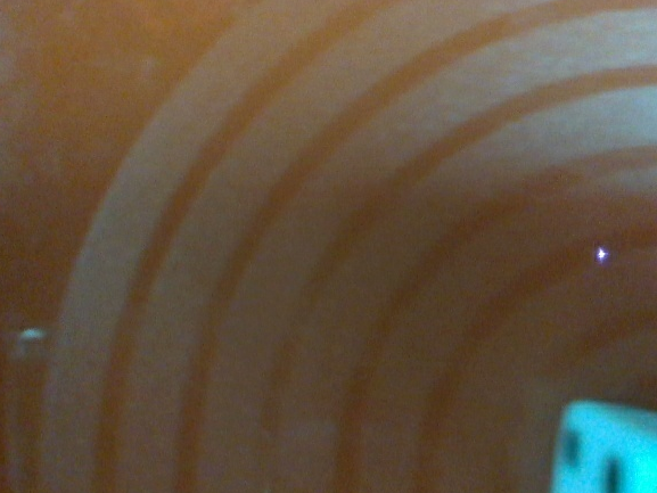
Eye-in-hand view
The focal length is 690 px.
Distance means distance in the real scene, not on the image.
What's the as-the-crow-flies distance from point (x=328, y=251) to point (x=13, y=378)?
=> 3.0cm
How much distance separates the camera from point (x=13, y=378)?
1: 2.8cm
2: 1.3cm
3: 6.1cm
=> 3
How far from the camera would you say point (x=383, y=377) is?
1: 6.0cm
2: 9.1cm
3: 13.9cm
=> 1
